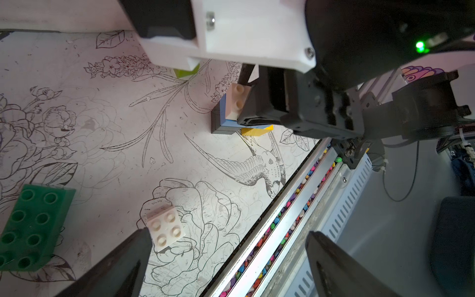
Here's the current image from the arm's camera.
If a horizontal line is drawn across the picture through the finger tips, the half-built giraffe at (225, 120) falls above it.
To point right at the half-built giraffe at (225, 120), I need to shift 0.5 centimetres left and 2.9 centimetres up.
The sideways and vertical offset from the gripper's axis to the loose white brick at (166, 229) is 6.8 centimetres left and 6.8 centimetres down.
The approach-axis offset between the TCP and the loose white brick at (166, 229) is 6.0 centimetres.
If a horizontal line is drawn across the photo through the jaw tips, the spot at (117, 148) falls above it.
